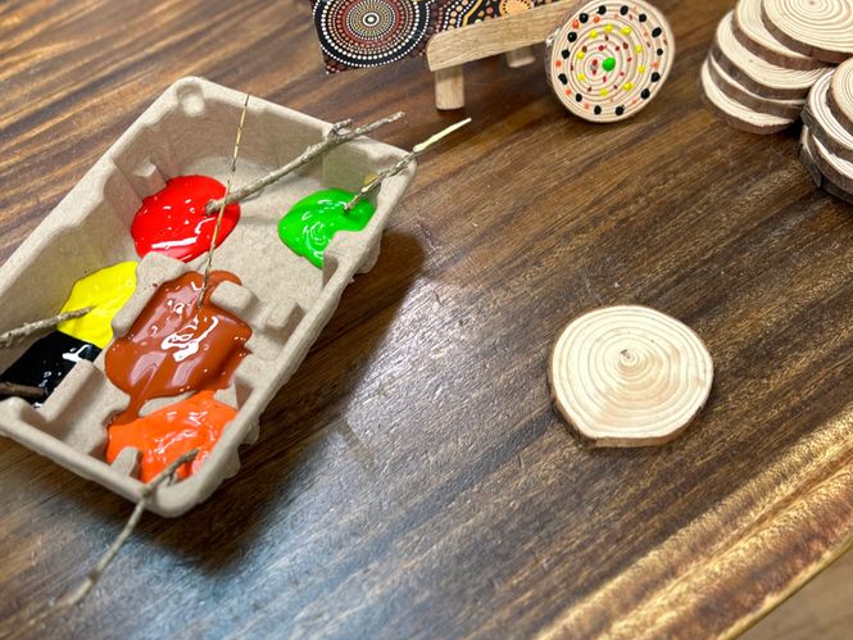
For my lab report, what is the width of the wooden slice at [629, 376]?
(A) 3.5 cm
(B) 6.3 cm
(B)
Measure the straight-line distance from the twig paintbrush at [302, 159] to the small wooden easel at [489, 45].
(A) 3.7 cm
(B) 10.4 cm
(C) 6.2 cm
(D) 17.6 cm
(B)
